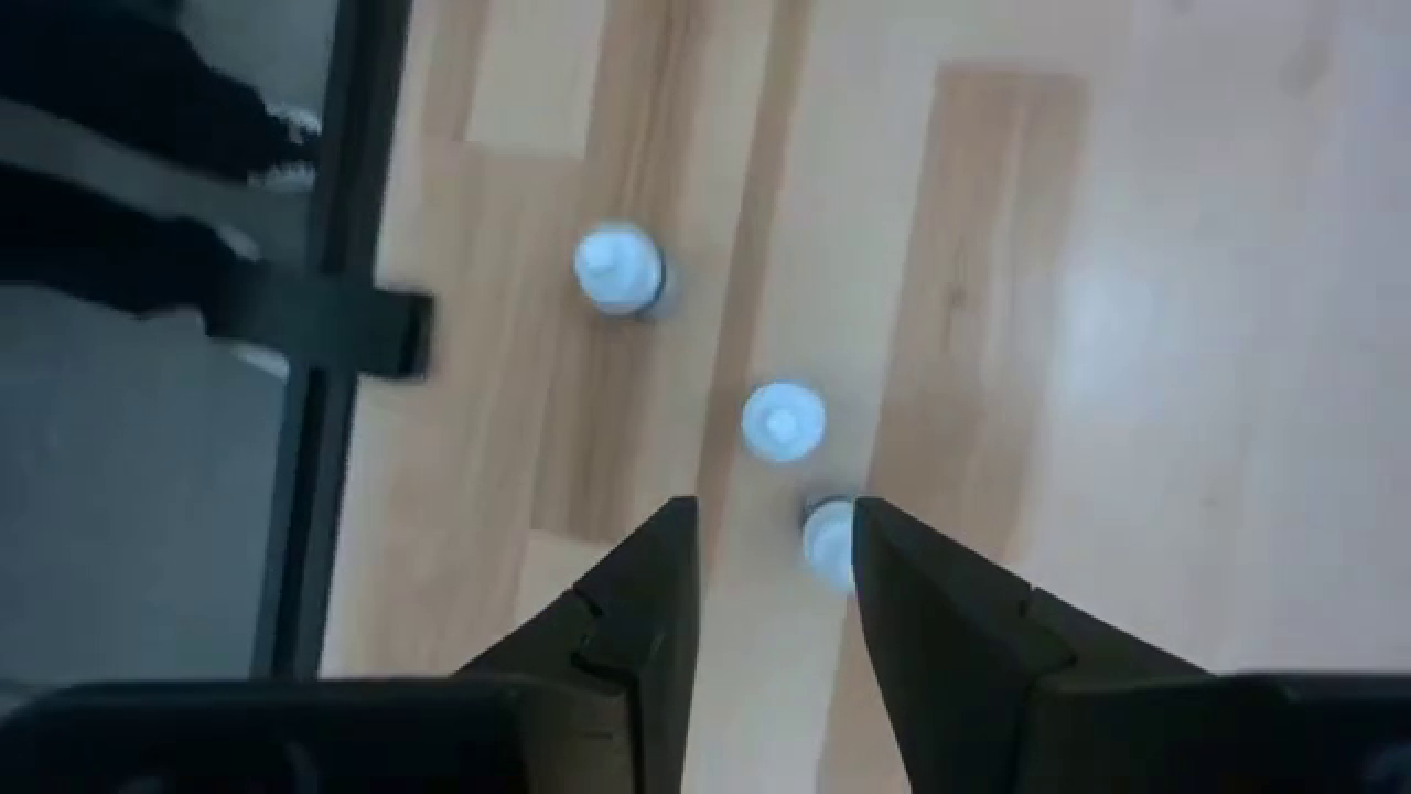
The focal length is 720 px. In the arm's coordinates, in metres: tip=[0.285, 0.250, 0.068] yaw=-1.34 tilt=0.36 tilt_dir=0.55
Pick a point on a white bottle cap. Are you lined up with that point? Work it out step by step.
White bottle cap: at (830, 519)
Where the gripper would land: (784, 467)
Error right in the picture ≈ 0.011 m
Error up in the picture ≈ -0.008 m
Picture right, in the arm's axes = (cos(yaw), sin(yaw)) = (cos(-1.34), sin(-1.34)) = (0.229, -0.973)
Picture up, in the arm's axes = (-sin(yaw), cos(yaw)) = (0.973, 0.229)
Move = error right × picture right + error up × picture up = 0.011 × (0.229, -0.973) + (-0.008) × (0.973, 0.229) = (-0.005, -0.013) m
Goal = tip + move = (0.285, 0.250) + (-0.005, -0.013) = (0.280, 0.237) m
Length of the move = √((-0.005)² + (-0.013)²) = 0.014 m
Lined up (within 0.02 m)? 0.014 < 0.02, so yes
